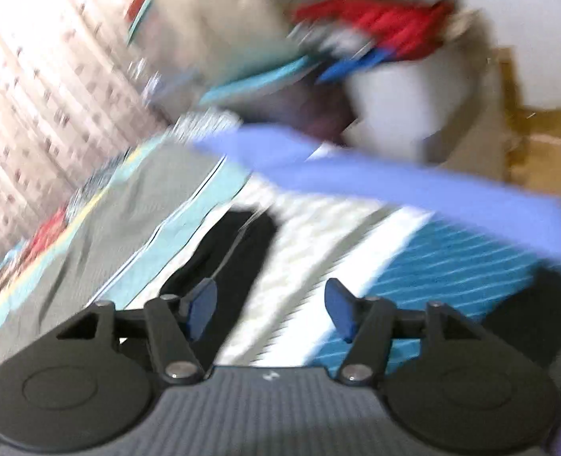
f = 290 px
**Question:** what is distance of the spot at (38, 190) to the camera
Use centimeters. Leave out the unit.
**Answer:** 101.5

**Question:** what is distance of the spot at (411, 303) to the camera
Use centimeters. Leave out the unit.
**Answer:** 23.0

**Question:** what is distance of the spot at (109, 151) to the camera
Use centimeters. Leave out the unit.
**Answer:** 118.7

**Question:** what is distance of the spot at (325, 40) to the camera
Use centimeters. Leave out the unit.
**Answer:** 35.6

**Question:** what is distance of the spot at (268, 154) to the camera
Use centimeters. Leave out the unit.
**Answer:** 56.8

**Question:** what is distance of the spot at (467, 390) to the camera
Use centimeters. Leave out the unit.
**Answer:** 4.5

